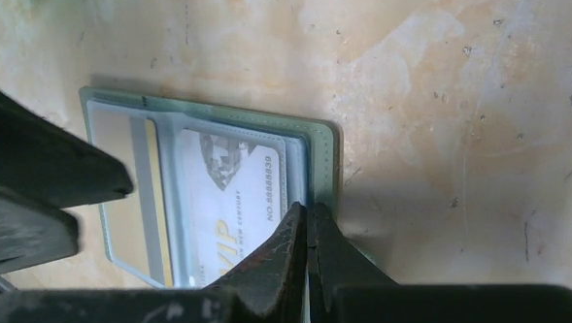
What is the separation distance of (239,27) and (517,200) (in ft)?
0.362

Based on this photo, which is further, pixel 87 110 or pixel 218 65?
pixel 87 110

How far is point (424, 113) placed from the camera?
119 millimetres

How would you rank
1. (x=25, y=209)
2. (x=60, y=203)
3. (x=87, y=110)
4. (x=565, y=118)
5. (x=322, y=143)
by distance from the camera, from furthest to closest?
1. (x=87, y=110)
2. (x=60, y=203)
3. (x=322, y=143)
4. (x=25, y=209)
5. (x=565, y=118)

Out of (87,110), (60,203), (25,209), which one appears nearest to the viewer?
(25,209)

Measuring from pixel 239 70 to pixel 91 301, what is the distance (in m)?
0.135

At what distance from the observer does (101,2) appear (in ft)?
0.681

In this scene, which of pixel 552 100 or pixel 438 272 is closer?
pixel 552 100

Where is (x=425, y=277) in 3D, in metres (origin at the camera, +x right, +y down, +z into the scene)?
(0.045, 0.038, 0.133)

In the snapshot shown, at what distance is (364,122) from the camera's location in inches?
5.23

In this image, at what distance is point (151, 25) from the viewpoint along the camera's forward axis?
7.38 inches

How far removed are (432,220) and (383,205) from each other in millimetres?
17

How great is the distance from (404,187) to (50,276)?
1.053ft

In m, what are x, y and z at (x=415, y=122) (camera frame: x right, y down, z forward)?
(0.039, -0.012, 0.122)

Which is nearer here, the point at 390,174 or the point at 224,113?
the point at 390,174

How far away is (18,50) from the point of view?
0.277 meters

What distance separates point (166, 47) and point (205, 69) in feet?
0.083

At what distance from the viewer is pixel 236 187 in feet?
0.551

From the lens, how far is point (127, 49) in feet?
0.669

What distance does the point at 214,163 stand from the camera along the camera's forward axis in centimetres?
17.3

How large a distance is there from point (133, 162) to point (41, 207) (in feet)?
0.290

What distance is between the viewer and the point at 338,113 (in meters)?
0.138

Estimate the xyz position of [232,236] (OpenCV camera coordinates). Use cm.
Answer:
(-2.1, 3.1, 17.6)
